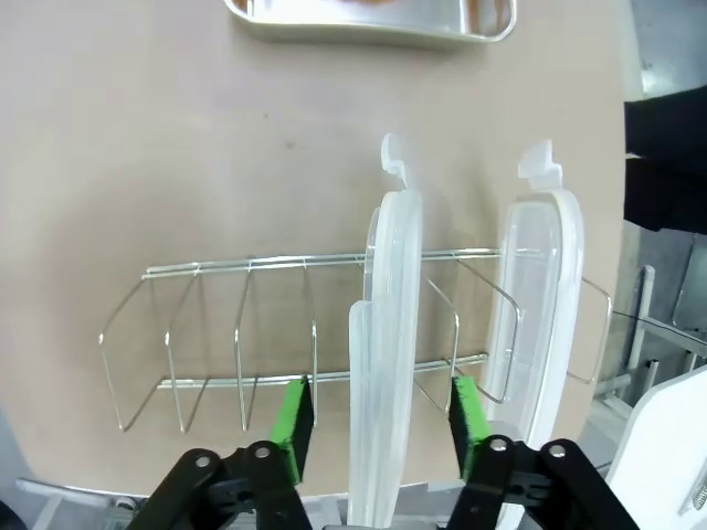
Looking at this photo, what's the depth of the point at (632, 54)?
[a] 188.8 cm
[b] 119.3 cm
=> [b] 119.3 cm
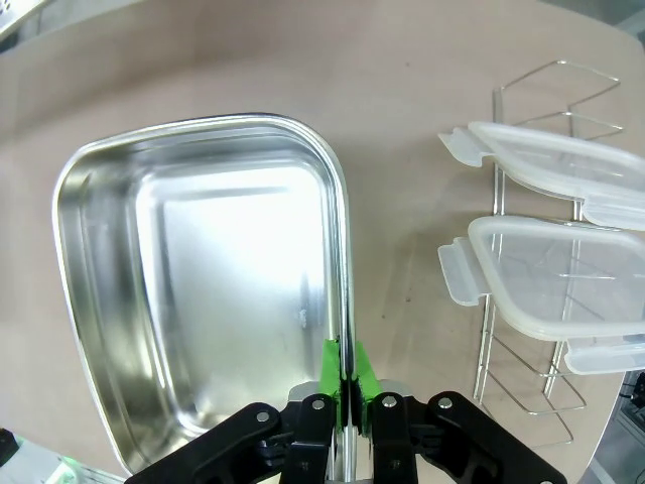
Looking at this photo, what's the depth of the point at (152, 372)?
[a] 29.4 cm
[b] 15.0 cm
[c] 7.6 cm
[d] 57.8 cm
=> [a] 29.4 cm
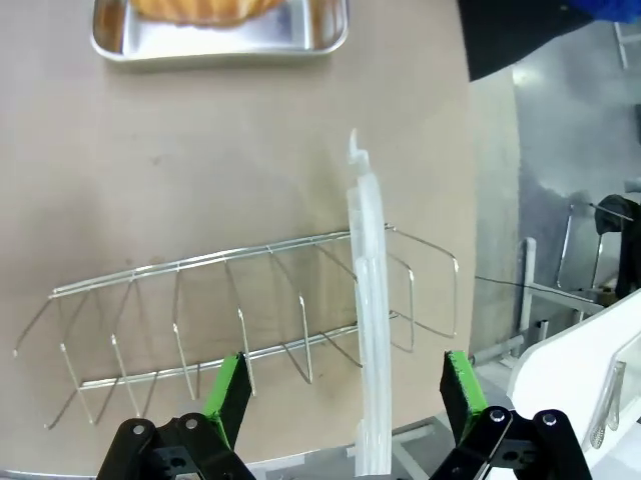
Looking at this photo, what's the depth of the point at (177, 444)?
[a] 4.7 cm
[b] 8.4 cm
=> [b] 8.4 cm
